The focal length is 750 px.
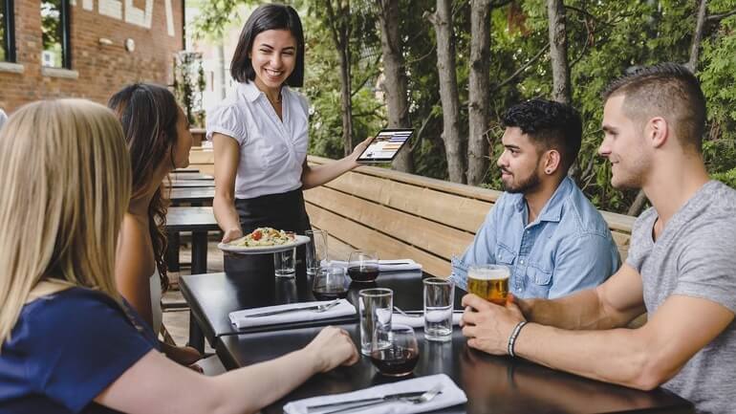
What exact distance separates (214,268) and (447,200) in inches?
131

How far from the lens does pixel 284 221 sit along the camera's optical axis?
3.40m

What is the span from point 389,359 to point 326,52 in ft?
21.6

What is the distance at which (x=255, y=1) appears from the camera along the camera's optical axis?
9031 millimetres

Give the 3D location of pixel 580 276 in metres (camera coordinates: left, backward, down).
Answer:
(-0.65, -2.28, 0.21)

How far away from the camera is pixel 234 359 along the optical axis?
5.74ft

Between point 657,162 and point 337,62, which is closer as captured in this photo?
point 657,162

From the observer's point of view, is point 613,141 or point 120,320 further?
point 613,141

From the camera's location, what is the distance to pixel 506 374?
5.37ft

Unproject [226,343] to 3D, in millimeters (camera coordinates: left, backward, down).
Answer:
(356, -1874, 343)

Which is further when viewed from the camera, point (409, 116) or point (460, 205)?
point (409, 116)

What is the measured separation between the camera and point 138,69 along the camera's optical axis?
1406cm

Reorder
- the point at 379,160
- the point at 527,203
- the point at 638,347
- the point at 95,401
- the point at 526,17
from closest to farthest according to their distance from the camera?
1. the point at 95,401
2. the point at 638,347
3. the point at 527,203
4. the point at 379,160
5. the point at 526,17

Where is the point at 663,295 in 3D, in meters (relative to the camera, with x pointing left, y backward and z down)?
(-0.69, -1.74, 0.21)

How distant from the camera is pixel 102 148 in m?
1.26

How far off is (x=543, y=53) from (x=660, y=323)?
3.96 meters

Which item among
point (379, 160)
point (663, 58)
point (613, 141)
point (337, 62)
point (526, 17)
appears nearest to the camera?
point (613, 141)

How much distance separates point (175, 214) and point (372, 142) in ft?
5.77

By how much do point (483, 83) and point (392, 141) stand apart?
1.29 meters

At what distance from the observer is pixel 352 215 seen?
5.05 metres

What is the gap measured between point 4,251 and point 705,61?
147 inches

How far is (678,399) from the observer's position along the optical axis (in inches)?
59.9

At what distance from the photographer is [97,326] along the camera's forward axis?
1.17 metres
